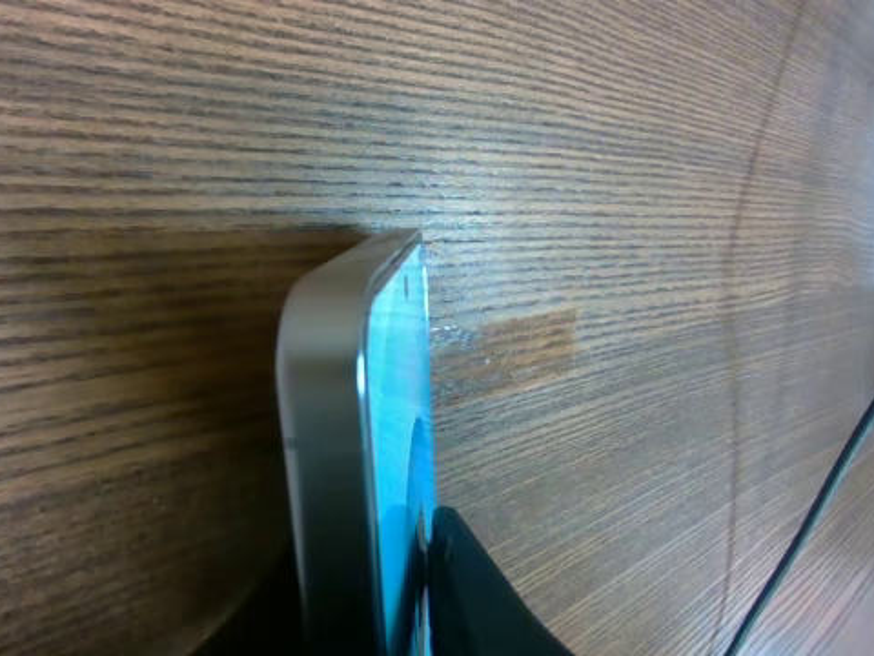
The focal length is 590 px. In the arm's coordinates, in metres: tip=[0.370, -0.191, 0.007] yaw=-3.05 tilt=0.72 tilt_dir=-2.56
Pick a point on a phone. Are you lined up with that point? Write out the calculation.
Phone: pixel (355, 325)
Where the gripper would land if it went straight down: (312, 493)
Error right in the image: about -0.022 m, ignoring height (the point only appears right of the landing spot because of the viewpoint)
Error up in the image: about 0.039 m
Image right, in the arm's axes = (cos(yaw), sin(yaw)) = (cos(-3.05), sin(-3.05)) = (-0.996, -0.091)
Image up, in the arm's axes = (-sin(yaw), cos(yaw)) = (0.091, -0.996)
Move = error right * image right + error up * image up = -0.022 * (-0.996, -0.091) + 0.039 * (0.091, -0.996) = (0.025, -0.037) m
Goal = tip + move = (0.370, -0.191) + (0.025, -0.037) = (0.395, -0.228) m
Distance to move = sqrt(0.025^2 + (-0.037)^2) = 0.045 m
Lined up (within 0.02 m)? 0.045 >= 0.02, so no
